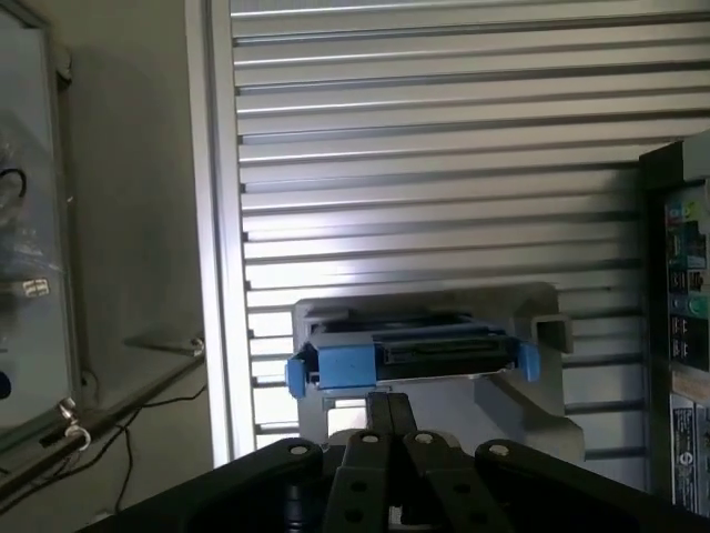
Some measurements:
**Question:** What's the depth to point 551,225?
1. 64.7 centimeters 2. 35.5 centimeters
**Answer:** 2. 35.5 centimeters

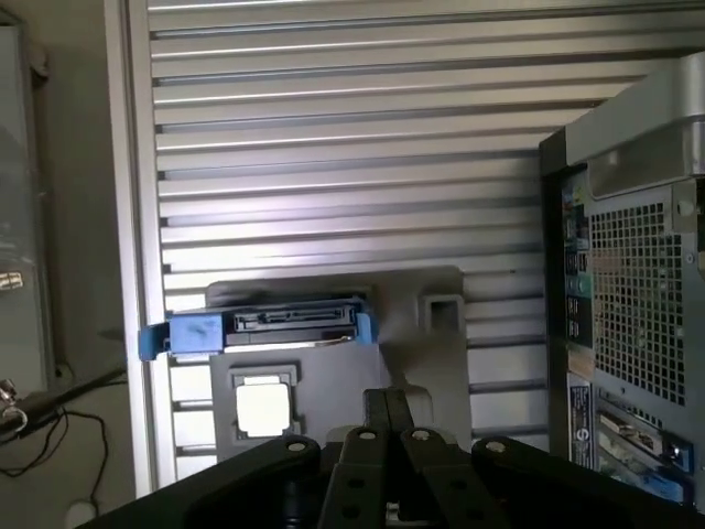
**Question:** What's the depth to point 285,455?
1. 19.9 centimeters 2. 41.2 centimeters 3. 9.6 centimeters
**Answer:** 3. 9.6 centimeters

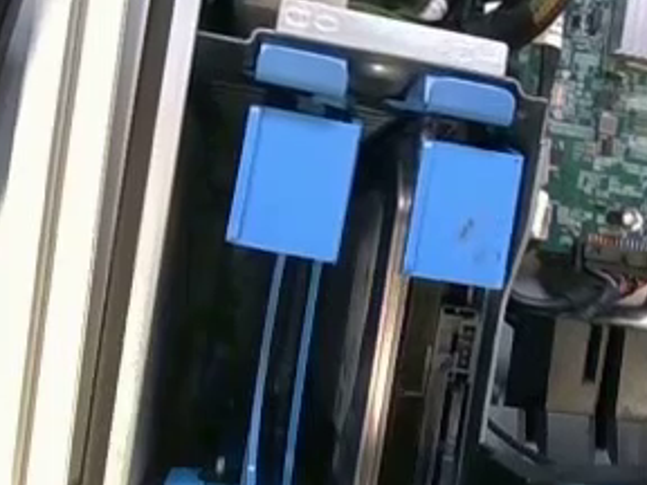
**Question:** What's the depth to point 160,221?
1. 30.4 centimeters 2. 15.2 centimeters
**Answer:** 2. 15.2 centimeters

